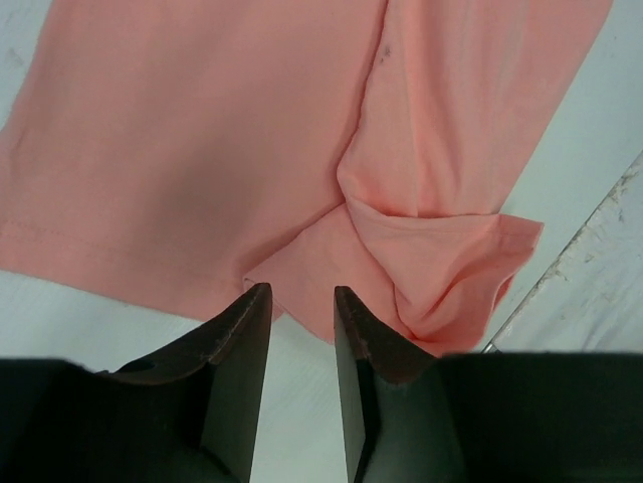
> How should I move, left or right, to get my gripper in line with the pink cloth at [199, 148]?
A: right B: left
B
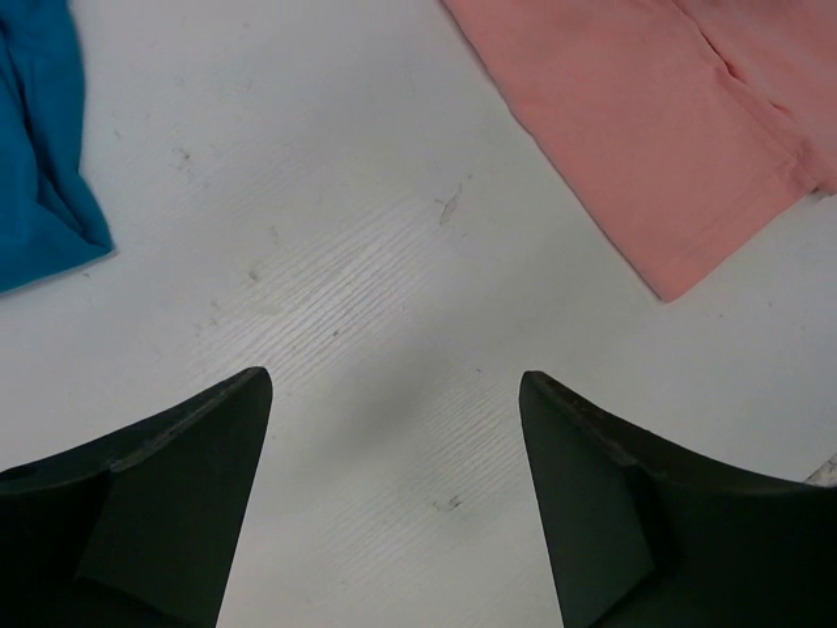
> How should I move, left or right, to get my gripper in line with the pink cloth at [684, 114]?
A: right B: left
A
